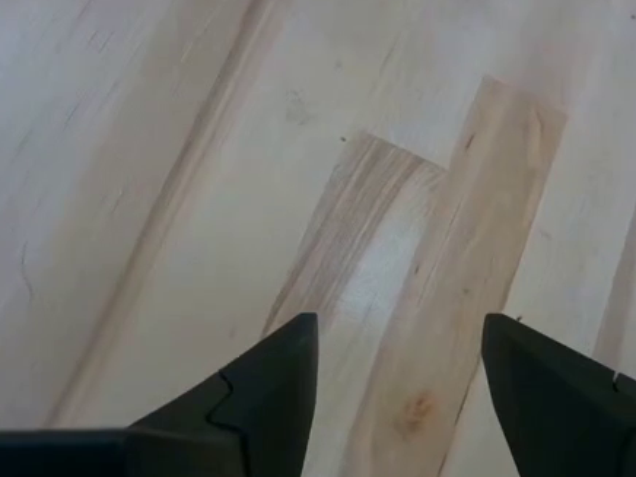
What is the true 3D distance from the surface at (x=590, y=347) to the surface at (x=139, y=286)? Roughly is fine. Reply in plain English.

It's about 184 mm.

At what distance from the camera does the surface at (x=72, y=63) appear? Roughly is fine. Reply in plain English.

The camera is 190 mm from the surface at (x=72, y=63).

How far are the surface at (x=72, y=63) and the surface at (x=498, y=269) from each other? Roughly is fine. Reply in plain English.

187 mm or so.

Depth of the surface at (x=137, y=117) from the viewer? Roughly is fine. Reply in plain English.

189 mm from the camera.

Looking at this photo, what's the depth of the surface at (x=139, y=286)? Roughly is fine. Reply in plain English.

The depth is 179 mm.

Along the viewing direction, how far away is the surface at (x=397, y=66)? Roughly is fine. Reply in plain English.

Estimated at 202 mm.

